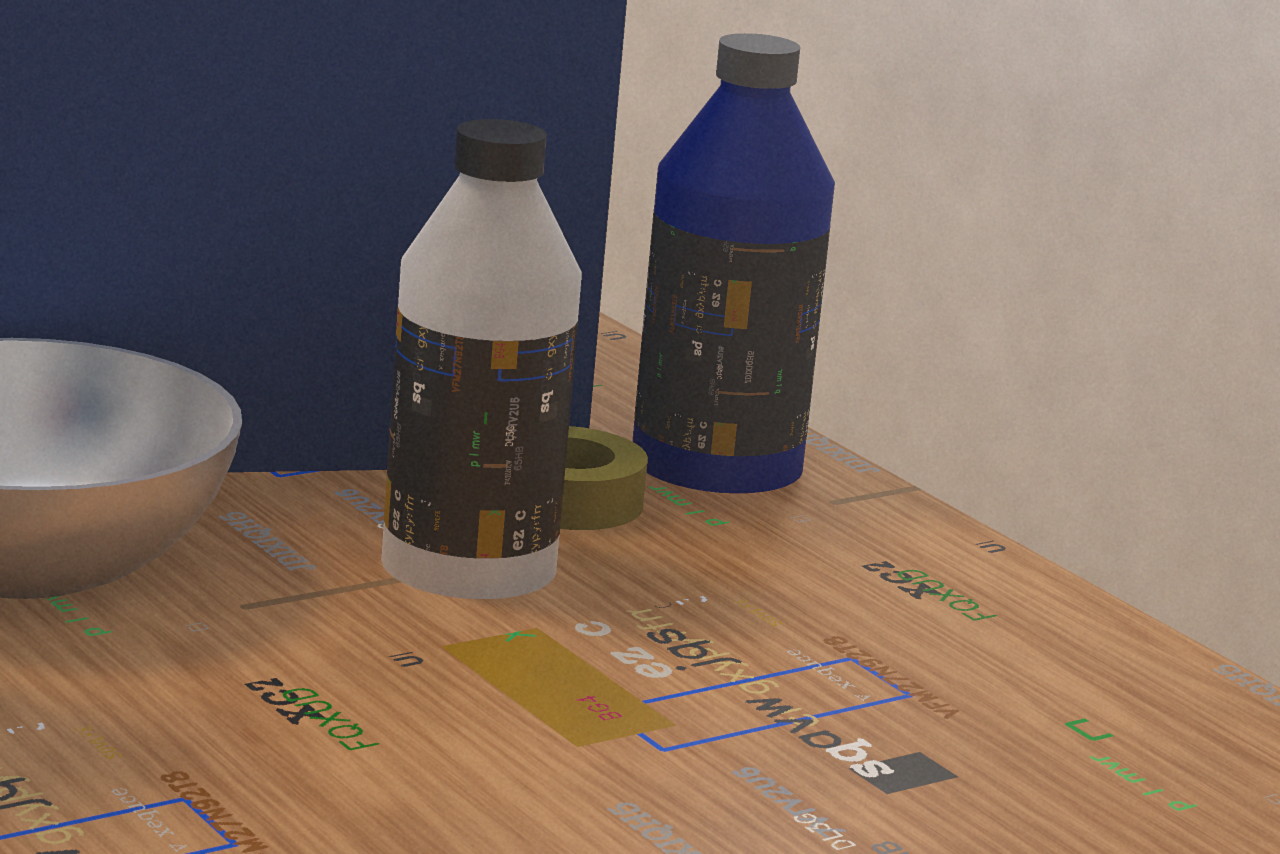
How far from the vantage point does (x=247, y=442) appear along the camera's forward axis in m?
1.23

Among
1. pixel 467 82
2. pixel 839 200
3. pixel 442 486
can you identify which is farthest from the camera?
pixel 839 200

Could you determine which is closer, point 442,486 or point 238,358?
point 442,486

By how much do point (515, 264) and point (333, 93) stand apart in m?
0.12

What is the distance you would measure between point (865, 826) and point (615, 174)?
0.88 metres

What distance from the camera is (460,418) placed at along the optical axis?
1120 mm

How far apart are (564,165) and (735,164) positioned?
6.2 cm

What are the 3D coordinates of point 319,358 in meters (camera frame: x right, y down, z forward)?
(-0.117, -0.025, 1.225)

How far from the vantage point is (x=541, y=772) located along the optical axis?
1.02m

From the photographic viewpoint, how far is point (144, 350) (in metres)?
1.21

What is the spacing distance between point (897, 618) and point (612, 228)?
726mm

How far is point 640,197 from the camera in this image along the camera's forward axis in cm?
182.9

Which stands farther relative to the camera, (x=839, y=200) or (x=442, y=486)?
(x=839, y=200)

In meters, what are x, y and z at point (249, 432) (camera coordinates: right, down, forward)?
(-0.143, 0.002, 1.228)

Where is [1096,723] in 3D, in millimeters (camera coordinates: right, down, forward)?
(148, 96, 1091)

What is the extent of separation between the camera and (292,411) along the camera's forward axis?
123.0 centimetres

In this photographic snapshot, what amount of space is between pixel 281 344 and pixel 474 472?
0.420 feet

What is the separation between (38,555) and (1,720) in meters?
0.07

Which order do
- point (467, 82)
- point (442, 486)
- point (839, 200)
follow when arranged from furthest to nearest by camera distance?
point (839, 200)
point (467, 82)
point (442, 486)

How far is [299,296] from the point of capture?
1.21 metres

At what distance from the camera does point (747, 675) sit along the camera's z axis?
3.617ft

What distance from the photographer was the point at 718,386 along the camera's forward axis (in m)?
1.24
